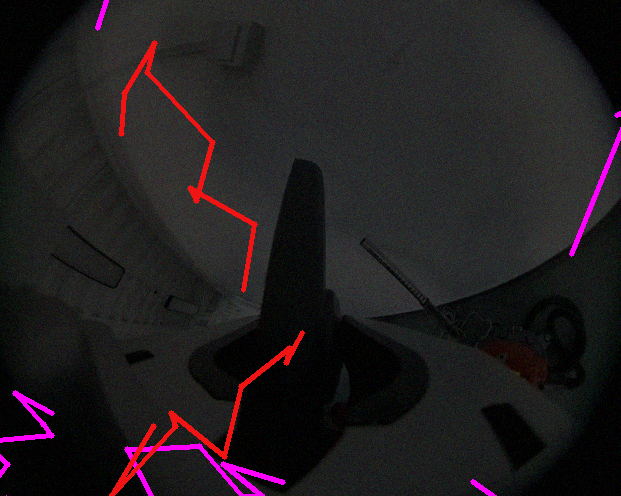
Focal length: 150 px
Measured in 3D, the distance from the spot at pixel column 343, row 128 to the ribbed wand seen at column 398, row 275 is 17.9 in.
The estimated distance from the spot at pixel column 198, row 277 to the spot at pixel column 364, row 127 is 136.4 in.
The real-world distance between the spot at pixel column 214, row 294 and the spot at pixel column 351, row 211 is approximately 167.4 in.
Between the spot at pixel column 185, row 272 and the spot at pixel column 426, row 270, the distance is 123.6 in.
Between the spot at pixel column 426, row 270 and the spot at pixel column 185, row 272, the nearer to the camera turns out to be the spot at pixel column 426, row 270.
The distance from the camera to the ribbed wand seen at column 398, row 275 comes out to 17.8 in.
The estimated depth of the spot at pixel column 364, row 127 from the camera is 8.4 in.
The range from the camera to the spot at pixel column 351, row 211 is 15.1 in.
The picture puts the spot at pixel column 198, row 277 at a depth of 100.1 in.
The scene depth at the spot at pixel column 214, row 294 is 133.6 in.
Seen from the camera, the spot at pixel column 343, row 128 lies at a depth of 8.9 in.
